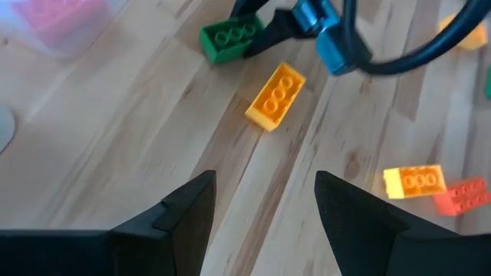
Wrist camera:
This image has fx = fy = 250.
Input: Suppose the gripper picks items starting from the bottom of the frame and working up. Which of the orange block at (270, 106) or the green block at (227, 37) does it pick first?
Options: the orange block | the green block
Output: the orange block
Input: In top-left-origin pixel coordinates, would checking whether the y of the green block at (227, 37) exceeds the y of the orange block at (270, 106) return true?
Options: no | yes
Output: no
